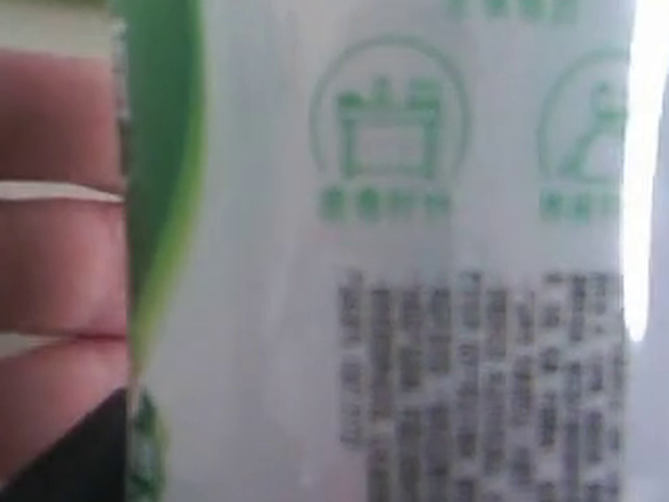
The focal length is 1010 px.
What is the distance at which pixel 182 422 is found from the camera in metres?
0.08

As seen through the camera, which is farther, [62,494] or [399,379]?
[62,494]

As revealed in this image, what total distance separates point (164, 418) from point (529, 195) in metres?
0.03

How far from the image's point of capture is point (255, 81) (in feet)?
0.23

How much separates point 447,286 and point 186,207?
0.02m

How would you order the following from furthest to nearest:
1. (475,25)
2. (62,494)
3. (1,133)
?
(1,133)
(62,494)
(475,25)

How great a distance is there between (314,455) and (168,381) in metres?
0.01

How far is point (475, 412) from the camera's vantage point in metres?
0.07

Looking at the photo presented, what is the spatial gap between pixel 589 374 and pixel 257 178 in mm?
28

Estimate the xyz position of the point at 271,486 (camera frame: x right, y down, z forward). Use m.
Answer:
(-0.004, 0.016, 0.072)

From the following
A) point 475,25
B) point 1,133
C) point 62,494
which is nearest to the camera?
point 475,25

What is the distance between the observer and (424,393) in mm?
71

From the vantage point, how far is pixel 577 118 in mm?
70

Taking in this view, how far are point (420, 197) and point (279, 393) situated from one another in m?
0.02

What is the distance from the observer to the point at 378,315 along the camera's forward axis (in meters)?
0.07

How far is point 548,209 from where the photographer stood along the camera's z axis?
0.231ft

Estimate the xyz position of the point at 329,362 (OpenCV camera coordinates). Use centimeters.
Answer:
(0.0, 0.8, 7.1)

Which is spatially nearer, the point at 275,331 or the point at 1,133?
the point at 275,331

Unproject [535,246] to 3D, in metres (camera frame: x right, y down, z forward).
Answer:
(0.014, 0.000, 0.070)

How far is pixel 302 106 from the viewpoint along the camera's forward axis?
0.07 metres

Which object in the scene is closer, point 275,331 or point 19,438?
point 275,331

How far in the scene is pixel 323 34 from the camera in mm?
69

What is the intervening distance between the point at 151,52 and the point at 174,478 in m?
0.03
